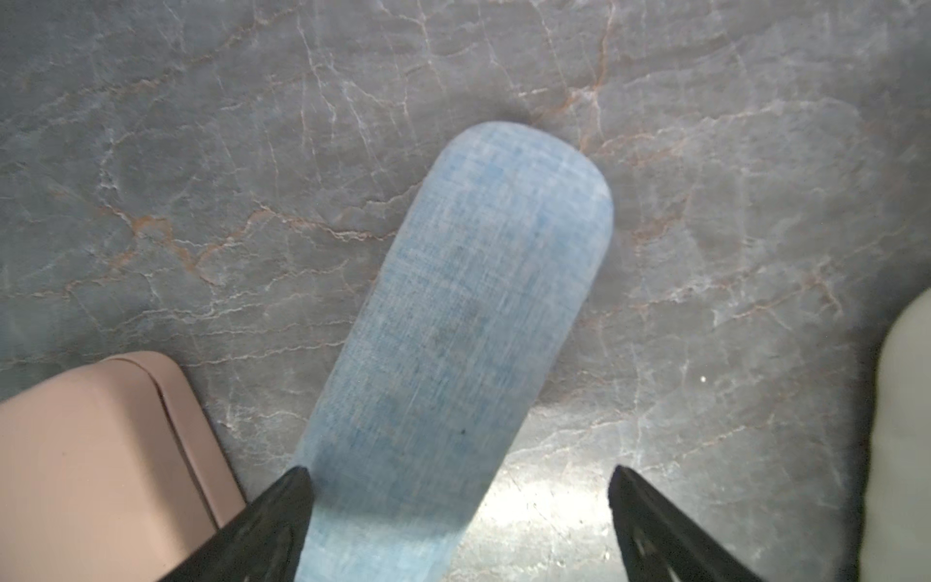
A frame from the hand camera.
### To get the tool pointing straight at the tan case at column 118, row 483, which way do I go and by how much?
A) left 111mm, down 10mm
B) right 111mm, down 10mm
A

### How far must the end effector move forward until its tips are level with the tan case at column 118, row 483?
6mm

